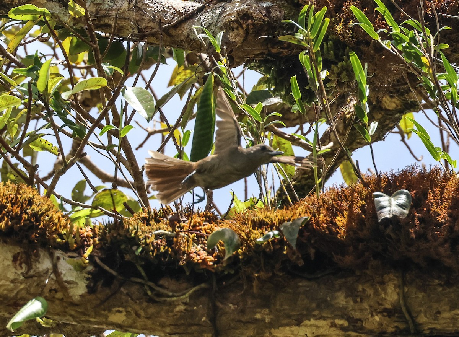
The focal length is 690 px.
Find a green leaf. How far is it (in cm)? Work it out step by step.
Location: (204, 123)
Endpoints: (199, 159), (210, 74)
Size in pixels = √((210 - 199)² + (159 - 74)²) = 86 px
Real size ≈ 11.8 cm
Depth = focal length × real size / size in pixels = 690 × 11.8 / 86 = 94.7 cm
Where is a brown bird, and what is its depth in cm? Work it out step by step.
Location: (212, 165)
Endpoints: (147, 183), (303, 158)
Size in pixels = √((303 - 147)² + (183 - 158)²) = 158 px
Real size ≈ 20.8 cm
Depth = focal length × real size / size in pixels = 690 × 20.8 / 158 = 90.8 cm
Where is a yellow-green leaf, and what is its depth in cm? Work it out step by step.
Location: (86, 86)
Endpoints: (62, 94), (106, 79)
Size in pixels = √((106 - 62)² + (94 - 79)²) = 46 px
Real size ≈ 6.6 cm
Depth = focal length × real size / size in pixels = 690 × 6.6 / 46 = 99.0 cm
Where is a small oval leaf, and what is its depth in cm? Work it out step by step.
Location: (28, 312)
Endpoints: (6, 328), (46, 300)
Size in pixels = √((46 - 6)² + (328 - 300)²) = 49 px
Real size ≈ 5.6 cm
Depth = focal length × real size / size in pixels = 690 × 5.6 / 49 = 78.9 cm
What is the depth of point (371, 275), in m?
0.859
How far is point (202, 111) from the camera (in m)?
0.941
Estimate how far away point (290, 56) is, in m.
1.223
